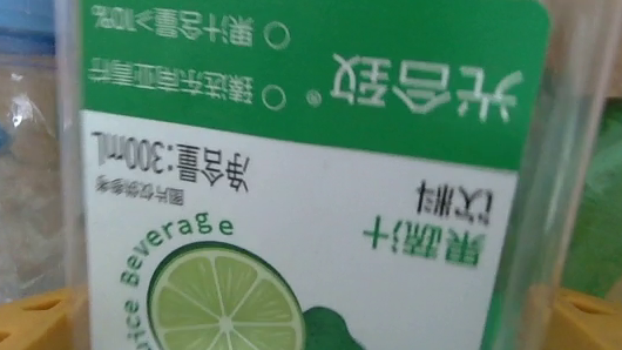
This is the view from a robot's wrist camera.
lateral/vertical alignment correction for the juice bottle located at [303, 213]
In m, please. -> 0.001m to the left, 0.035m up.
